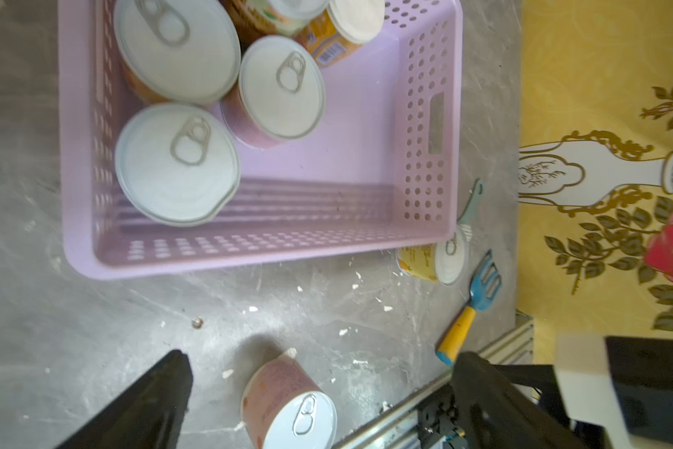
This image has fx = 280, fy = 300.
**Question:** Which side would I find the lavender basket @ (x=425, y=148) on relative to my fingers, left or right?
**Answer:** Easy: right.

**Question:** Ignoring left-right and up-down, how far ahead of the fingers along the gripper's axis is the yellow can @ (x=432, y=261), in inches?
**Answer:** Close to 8.6 in.

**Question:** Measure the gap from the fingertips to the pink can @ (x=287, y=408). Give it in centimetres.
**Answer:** Looks like 18.2 cm.

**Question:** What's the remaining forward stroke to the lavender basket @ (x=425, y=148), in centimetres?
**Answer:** Approximately 27.9 cm.

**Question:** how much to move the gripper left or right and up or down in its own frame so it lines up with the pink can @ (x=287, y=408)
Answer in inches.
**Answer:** Move the gripper 1.0 in left and 6.4 in down.

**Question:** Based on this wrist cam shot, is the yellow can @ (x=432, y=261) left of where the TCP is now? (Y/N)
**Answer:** N.

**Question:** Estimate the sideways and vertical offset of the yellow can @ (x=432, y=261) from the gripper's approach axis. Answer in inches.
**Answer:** Move 5.6 in right and 4.8 in down.

